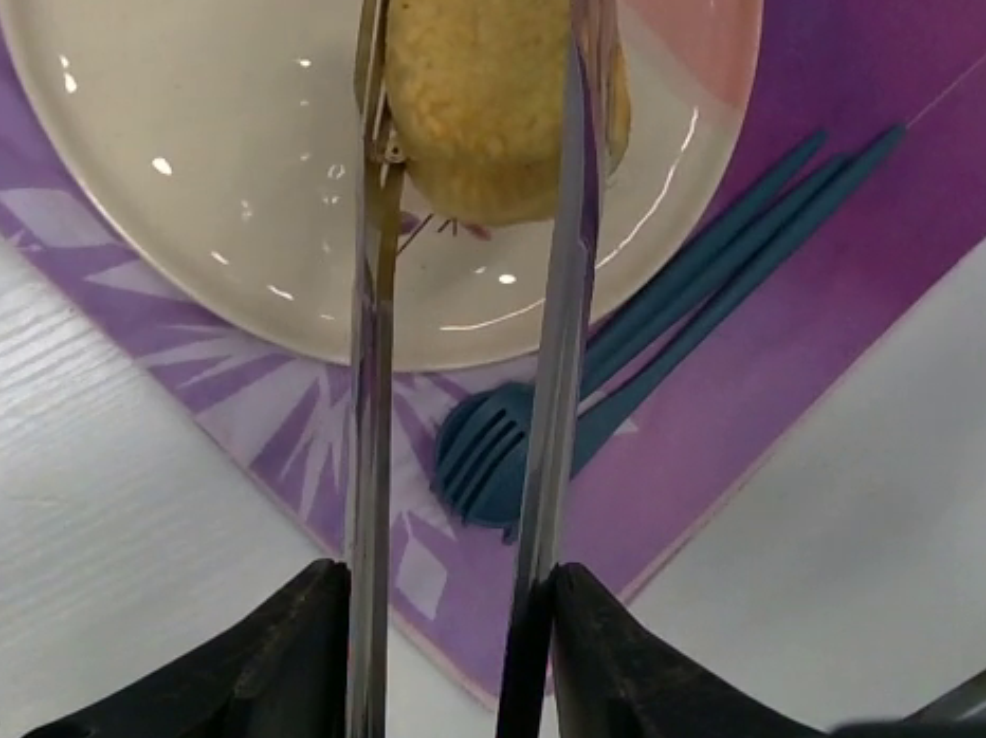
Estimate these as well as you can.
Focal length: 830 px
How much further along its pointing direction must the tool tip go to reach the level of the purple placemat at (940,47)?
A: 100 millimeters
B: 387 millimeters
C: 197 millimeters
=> C
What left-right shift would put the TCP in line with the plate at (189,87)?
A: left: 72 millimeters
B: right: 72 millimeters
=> A
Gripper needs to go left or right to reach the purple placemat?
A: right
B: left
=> A
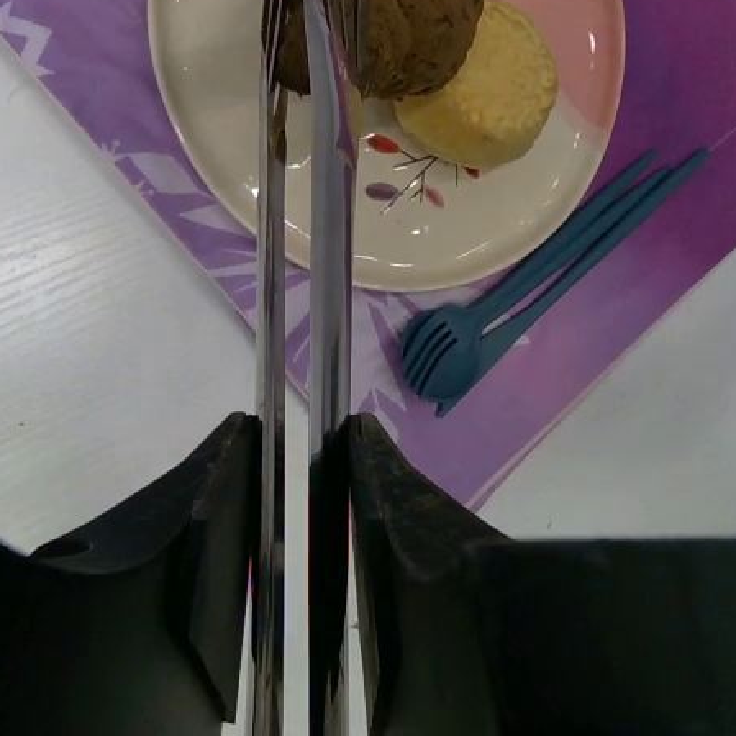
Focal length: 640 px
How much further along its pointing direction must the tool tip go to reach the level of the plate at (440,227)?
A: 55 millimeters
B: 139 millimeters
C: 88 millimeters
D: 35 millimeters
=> B
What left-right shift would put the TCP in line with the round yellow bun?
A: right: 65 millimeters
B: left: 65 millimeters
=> A
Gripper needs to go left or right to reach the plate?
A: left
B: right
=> B
